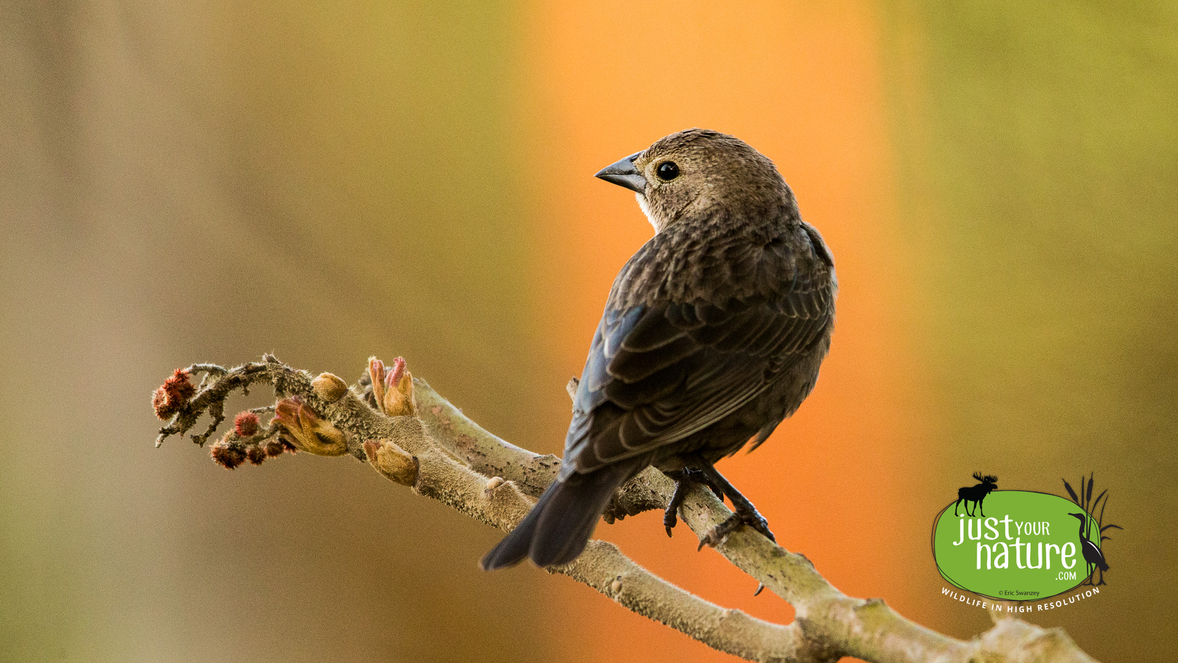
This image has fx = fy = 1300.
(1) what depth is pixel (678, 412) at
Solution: 43.0 cm
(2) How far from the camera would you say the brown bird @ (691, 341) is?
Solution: 45.3 cm
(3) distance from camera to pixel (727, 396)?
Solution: 44.8 cm
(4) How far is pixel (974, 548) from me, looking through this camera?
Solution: 49.1 cm
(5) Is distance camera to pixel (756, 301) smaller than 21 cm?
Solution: No
